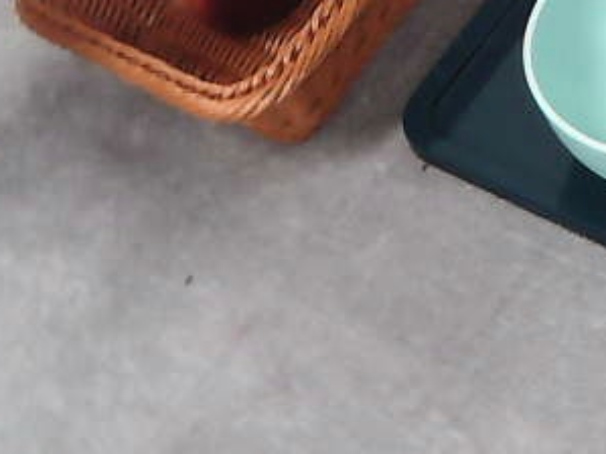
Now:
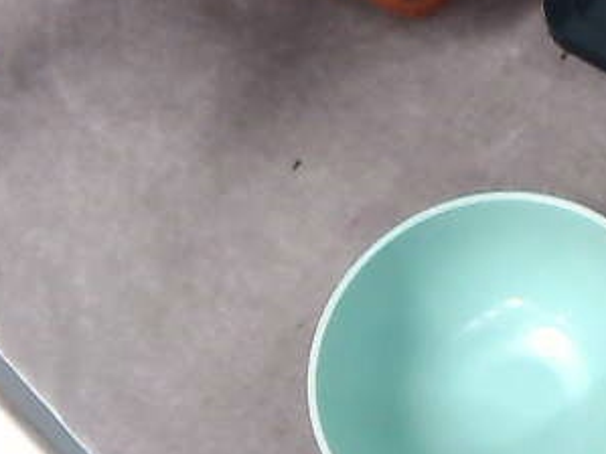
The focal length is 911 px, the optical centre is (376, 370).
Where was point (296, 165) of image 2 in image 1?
[189, 280]
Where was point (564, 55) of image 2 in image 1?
[425, 167]
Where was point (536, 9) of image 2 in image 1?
[397, 128]
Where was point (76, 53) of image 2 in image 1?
out of view
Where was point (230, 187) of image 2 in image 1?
[127, 306]
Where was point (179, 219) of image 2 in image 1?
[80, 339]
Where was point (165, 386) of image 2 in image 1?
out of view
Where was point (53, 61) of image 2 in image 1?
out of view
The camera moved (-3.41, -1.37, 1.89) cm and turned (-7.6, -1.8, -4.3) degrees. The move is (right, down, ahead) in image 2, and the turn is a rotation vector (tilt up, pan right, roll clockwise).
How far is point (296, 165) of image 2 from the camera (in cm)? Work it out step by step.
Match in image 1: (189, 280)
Lens distortion: small
Corrected for the turn = (189, 280) rotated by (7.6, 1.8, 4.3) degrees = (227, 144)
Shift in x = 227 − 296 = -69 px
Pixels from centre = 227 − 376 = -149 px
Depth = (focal length × move right − pixels from centre × move ahead) / shift = (911 × (-3.41) − (-149) × 1.89) / (-69) = (-3106.51 − (-281.61)) / (-69) = -2824.9 / (-69) = 40.9 cm
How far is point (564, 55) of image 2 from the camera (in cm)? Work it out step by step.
Match in image 1: (425, 167)
Lens distortion: small
Corrected for the turn = (425, 167) rotated by (7.6, 1.8, 4.3) degrees = (477, 41)
Shift in x = 477 − 564 = -87 px
Pixels from centre = 477 − 376 = 101 px
Depth = (focal length × move right − pixels from centre × move ahead) / shift = (911 × (-3.41) − 101 × 1.89) / (-87) = (-3106.51 − 190.89) / (-87) = -3297.4 / (-87) = 37.9 cm
